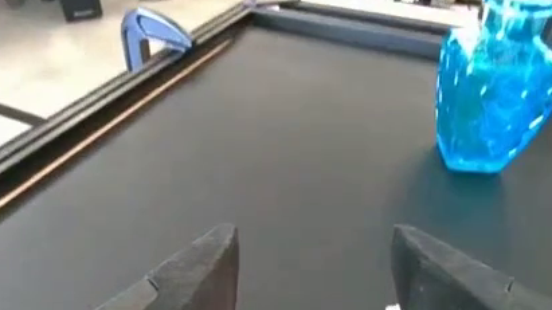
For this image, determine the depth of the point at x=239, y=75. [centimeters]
45.6 cm
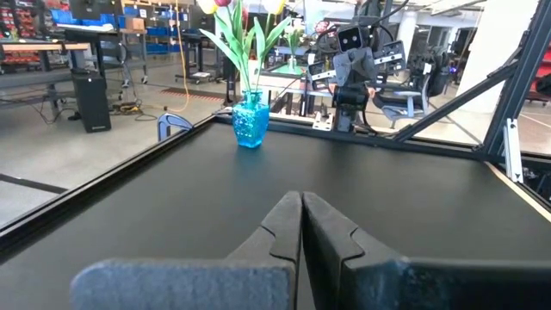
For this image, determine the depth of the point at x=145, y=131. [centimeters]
327.4 cm
